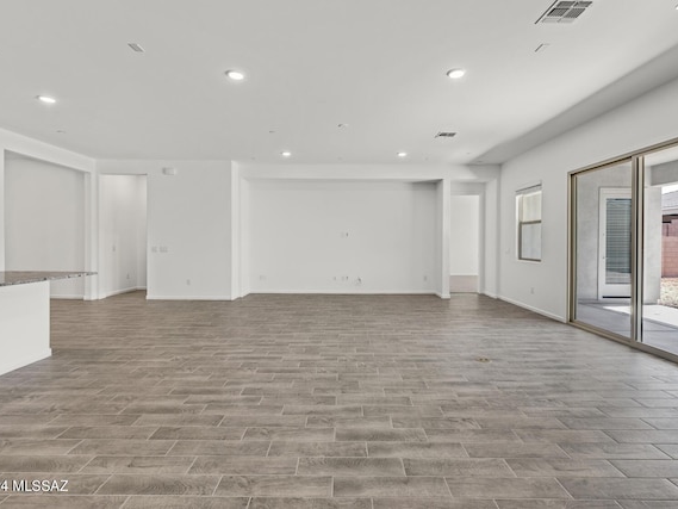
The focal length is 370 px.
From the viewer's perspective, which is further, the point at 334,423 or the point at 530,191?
the point at 530,191

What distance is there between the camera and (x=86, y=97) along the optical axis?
456 centimetres

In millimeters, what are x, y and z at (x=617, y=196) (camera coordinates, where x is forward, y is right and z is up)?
(7802, 6043, 1264)

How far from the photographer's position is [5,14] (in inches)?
115

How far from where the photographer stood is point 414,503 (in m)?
1.72

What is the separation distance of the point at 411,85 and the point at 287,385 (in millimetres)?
3434

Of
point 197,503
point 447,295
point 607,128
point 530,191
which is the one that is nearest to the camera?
point 197,503

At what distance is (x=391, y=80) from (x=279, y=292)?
246 inches

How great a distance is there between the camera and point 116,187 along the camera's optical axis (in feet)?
28.9

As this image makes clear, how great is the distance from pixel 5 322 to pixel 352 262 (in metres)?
6.68

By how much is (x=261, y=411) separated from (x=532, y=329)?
4212mm

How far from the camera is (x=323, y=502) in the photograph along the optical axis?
5.70 ft

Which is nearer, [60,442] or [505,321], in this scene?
[60,442]

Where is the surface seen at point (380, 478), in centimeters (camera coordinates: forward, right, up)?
(191, 22, -117)

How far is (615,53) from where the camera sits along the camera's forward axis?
10.8 feet

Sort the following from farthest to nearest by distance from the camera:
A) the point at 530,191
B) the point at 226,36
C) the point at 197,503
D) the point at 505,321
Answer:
the point at 530,191 → the point at 505,321 → the point at 226,36 → the point at 197,503

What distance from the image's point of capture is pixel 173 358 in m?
3.97

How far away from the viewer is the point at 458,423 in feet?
8.17

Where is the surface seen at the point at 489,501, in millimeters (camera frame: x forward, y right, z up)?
(1736, 720, -1181)

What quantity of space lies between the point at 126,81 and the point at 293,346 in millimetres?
3530

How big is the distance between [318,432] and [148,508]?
1014 mm

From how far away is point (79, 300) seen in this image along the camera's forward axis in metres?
7.96

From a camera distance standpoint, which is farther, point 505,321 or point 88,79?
point 505,321
